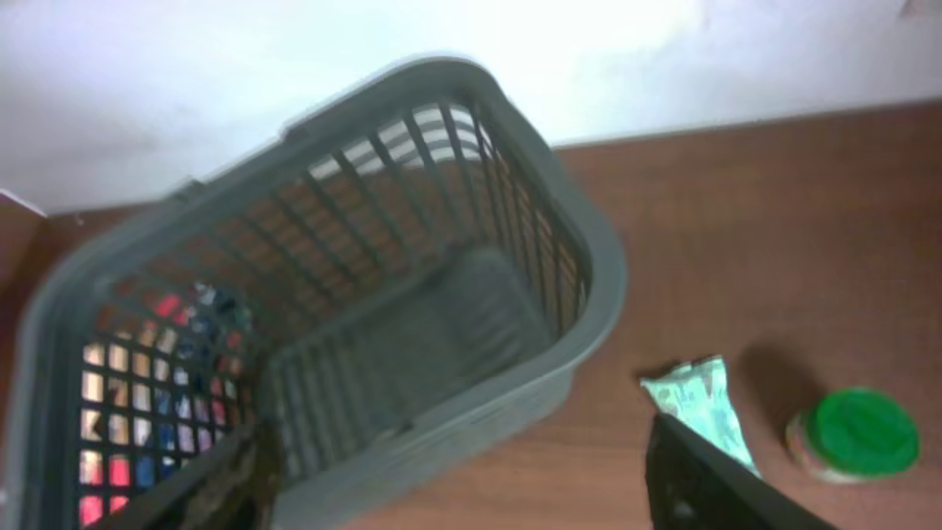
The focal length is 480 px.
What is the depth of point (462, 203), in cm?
55.0
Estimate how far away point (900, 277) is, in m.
0.487
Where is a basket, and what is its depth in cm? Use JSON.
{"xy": [364, 293], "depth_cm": 63.2}
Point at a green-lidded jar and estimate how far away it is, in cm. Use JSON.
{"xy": [851, 439], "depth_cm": 36.7}
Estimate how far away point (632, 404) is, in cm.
49.8
